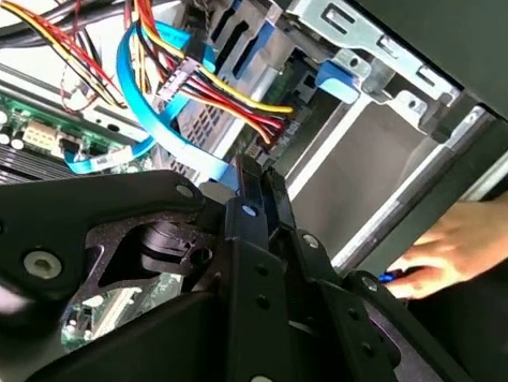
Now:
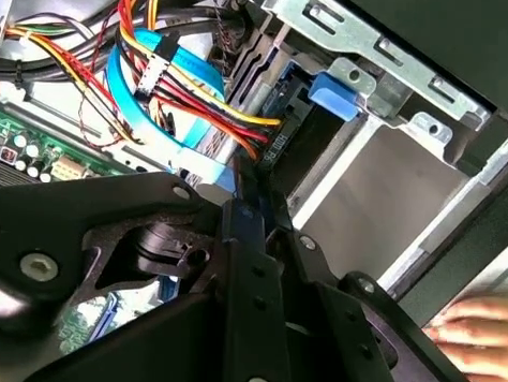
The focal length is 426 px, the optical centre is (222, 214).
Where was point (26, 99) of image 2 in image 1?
out of view
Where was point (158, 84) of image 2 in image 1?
[185, 81]
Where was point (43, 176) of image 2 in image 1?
[14, 142]
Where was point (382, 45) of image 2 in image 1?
[383, 42]
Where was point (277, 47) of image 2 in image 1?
[270, 23]
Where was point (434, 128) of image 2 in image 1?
[413, 103]
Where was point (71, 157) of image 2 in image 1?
[41, 120]
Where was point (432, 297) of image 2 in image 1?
[404, 239]
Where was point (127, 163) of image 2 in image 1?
[97, 122]
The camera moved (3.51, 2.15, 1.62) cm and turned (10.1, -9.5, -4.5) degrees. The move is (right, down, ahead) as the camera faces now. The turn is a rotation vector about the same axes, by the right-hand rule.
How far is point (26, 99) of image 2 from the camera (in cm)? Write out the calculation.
Match in image 1: out of view, so can't triangulate
Depth: about 28.7 cm
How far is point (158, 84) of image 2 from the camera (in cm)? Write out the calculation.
Match in image 1: (185, 81)
Lens distortion: small
Without the rotation = (185, 81) rotated by (-10.1, 9.5, 4.5) degrees = (263, 160)
Shift in x = 263 - 158 = 105 px
Pixels from centre = 263 - 222 = 41 px
Depth = (focal length * move right - pixels from centre * move ahead) / shift = (426 * 3.51 - 41 * 1.62) / 105 = (1495.26 - 66.42) / 105 = 1428.84 / 105 = 13.6 cm
